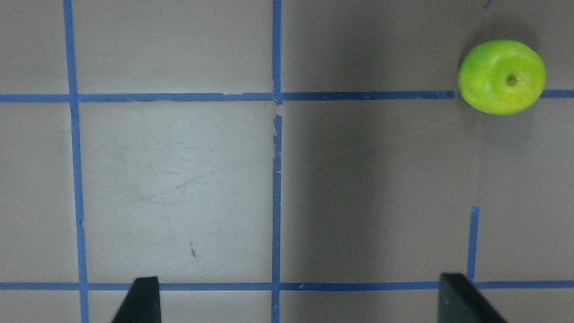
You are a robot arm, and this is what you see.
The lateral correction needed for the lime green apple is to the right.
In the tool frame, the up-or-down offset from the tool line to the lime green apple is 2.8 in up.
Along where the gripper points, the separation between its tips and the lime green apple is 12.4 in.
